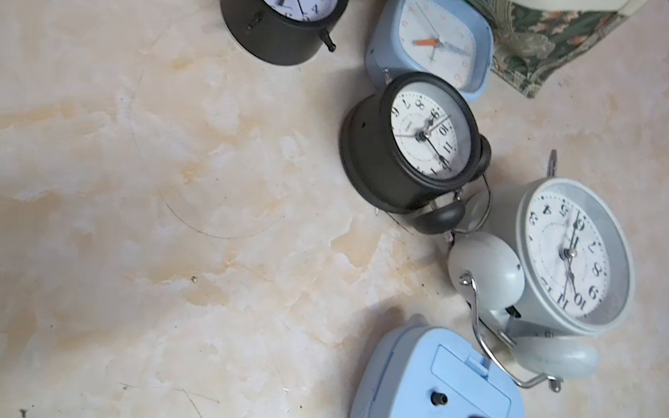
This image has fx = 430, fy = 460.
Is the distance from the camera to point column 521, row 43 smaller than the distance from the camera to point column 539, row 335? Write 1 for yes and 0 for no.
0

Is the distance from the camera to point column 95, row 278 smaller than the distance from the camera to point column 402, row 200? Write 1 for yes and 0 for no.
1

Is the distance from the camera to point column 385, row 13 smaller than the distance from the camera to point column 82, row 416? Write 1 for yes and 0 for no.
0

